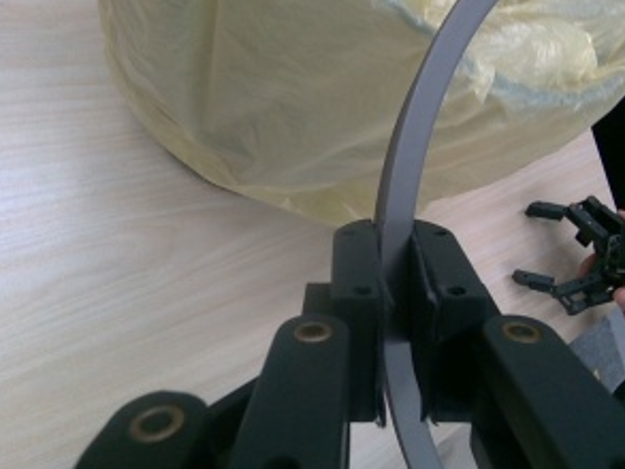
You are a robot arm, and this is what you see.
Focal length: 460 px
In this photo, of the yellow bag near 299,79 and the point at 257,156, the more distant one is the point at 257,156.
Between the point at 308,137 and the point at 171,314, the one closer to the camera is the point at 308,137.
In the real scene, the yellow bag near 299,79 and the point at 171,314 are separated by 9 inches, point to point.
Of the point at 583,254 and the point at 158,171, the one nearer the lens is the point at 158,171.
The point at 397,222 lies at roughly 4 inches from the camera.
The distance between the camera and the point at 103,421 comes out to 12 inches.
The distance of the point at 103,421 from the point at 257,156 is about 8 inches.
